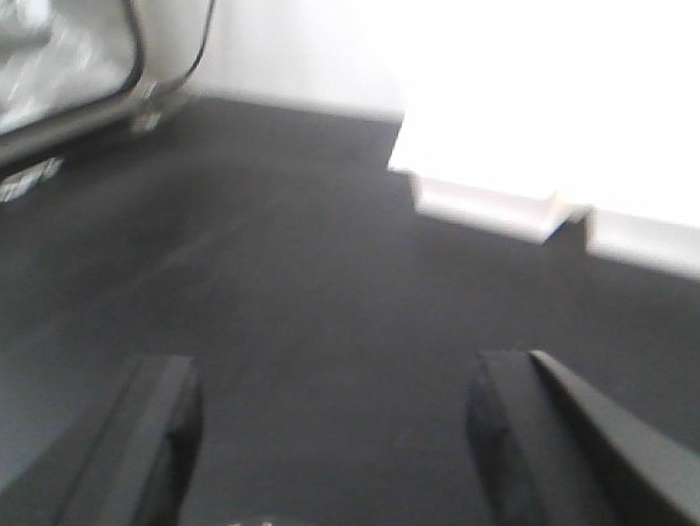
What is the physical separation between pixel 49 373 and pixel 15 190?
1.356 ft

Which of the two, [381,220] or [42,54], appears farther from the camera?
[42,54]

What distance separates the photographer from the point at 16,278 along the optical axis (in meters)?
0.568

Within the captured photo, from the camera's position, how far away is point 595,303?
1.433ft

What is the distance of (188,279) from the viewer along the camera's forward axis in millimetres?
532

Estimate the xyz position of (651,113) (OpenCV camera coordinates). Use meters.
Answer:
(0.228, -0.114, 0.459)

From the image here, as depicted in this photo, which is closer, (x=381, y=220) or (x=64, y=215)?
(x=381, y=220)

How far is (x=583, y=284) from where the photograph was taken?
45.8 centimetres

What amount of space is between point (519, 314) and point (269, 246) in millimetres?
244

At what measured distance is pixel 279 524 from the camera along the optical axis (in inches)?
12.27

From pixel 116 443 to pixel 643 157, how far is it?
0.456 meters

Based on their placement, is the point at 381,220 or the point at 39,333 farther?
the point at 381,220

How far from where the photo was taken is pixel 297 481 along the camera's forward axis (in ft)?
1.091

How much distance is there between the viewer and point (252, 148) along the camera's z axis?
81.8 centimetres

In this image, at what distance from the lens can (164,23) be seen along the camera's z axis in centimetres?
93.7

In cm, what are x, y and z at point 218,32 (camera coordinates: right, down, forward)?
(-21.5, -37.6, 96.5)

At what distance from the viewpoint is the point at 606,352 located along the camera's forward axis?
1.292 ft

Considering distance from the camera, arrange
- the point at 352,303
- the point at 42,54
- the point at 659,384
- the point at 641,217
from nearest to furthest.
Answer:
the point at 659,384
the point at 641,217
the point at 352,303
the point at 42,54

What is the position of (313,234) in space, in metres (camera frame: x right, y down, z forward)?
(-0.036, -0.028, 0.579)

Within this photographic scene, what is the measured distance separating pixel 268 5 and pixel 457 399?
28.07 inches

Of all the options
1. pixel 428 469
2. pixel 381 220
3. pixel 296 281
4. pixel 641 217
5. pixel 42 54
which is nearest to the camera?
pixel 428 469

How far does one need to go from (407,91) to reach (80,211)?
0.435 m

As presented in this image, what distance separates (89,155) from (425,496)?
73.2 centimetres
